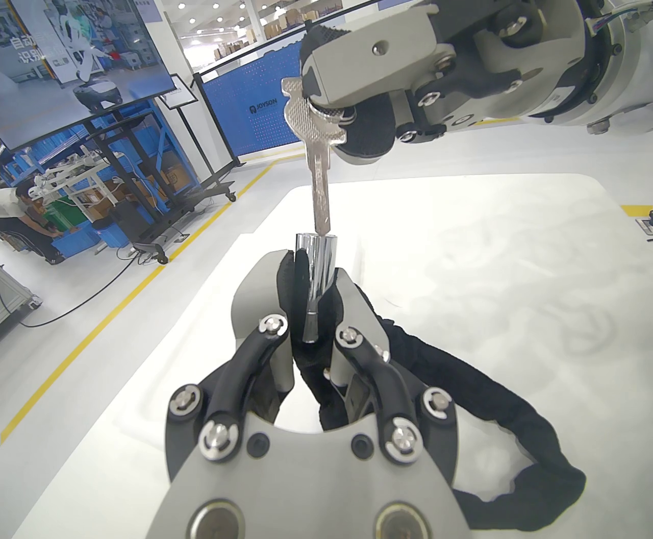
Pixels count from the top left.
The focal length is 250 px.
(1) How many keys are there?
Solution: There is one key.
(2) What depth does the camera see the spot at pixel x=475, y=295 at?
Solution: Depth: 0.275 m.
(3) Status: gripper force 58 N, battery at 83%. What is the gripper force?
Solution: The gripper force is 58 N.
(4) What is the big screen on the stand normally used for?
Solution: It is normally used for showing videos or images.
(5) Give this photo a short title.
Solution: Two robot grippers with a key and lock
